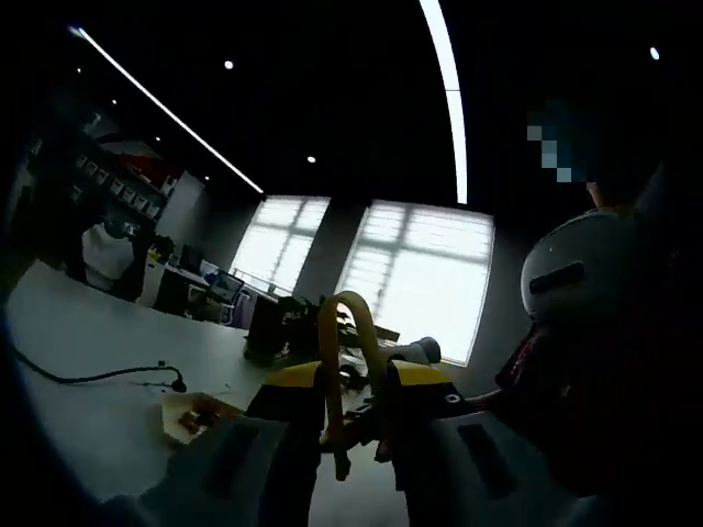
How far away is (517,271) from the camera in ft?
6.790

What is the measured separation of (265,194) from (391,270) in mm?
2852

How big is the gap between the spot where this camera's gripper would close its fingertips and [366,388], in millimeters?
1039

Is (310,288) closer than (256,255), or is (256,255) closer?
(310,288)

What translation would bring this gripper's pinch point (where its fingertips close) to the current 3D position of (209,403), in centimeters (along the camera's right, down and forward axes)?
(-31.8, 25.7, 22.4)

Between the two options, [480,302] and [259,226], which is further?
[259,226]

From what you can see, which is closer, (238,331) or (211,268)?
(238,331)

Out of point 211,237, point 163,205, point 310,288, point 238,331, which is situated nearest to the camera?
point 238,331

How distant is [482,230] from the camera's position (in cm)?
243.3

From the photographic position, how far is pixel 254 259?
3.628 m

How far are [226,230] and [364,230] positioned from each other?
3.014 meters

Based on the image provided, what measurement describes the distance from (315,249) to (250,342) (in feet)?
7.048

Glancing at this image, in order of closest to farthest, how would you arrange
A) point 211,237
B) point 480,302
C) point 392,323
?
point 480,302
point 392,323
point 211,237

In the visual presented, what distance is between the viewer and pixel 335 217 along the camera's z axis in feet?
10.553

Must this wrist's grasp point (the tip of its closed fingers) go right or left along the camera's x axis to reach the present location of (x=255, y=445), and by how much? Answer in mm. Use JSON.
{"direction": "left", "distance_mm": 25}

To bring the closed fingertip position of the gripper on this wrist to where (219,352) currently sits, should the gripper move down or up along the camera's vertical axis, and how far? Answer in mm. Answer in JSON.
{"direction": "down", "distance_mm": 300}

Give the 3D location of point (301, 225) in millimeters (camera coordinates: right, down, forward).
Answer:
(-882, -546, 3491)

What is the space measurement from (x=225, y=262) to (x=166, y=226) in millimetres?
1530

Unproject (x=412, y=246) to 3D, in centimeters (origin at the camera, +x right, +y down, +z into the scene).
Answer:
(64.4, -17.0, 269.9)

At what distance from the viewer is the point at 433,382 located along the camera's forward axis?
3.11 inches

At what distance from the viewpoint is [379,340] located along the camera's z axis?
1.882 meters

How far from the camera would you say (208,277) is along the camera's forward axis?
2.820m

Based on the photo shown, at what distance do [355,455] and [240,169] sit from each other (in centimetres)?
384.6

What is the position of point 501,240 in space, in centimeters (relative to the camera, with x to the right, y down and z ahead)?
(162.7, -22.5, 226.3)

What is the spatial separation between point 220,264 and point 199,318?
2012mm

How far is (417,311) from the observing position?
7.949ft

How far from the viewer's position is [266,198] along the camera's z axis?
410.5 centimetres
